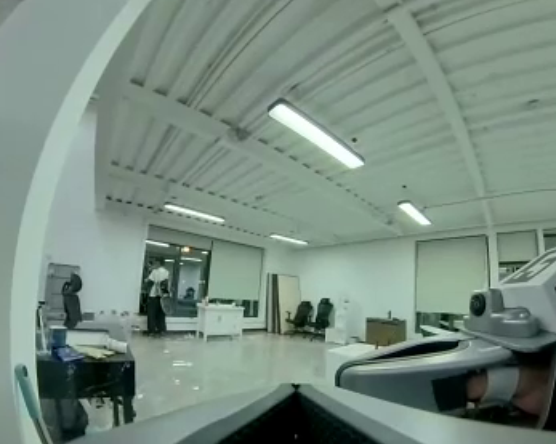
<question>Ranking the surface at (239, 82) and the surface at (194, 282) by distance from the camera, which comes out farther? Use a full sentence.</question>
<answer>Of the surface at (239, 82) and the surface at (194, 282), the one with the larger depth is the surface at (194, 282).</answer>
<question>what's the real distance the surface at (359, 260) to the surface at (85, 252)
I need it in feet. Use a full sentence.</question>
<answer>The distance of the surface at (359, 260) from the surface at (85, 252) is about 20.1 ft.</answer>
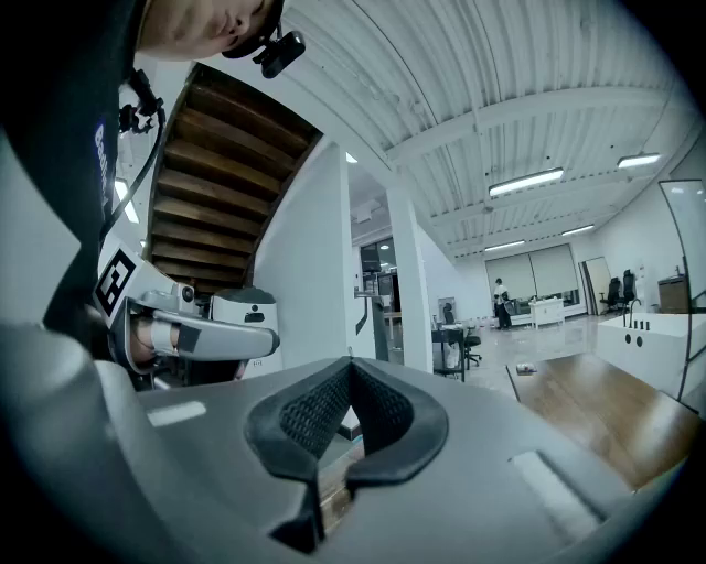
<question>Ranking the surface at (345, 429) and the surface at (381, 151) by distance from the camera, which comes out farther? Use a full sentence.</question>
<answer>Of the surface at (345, 429) and the surface at (381, 151), the one with the larger depth is the surface at (381, 151).</answer>
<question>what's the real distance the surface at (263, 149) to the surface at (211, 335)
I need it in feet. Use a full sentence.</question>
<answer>The distance of the surface at (263, 149) from the surface at (211, 335) is about 5.7 ft.</answer>
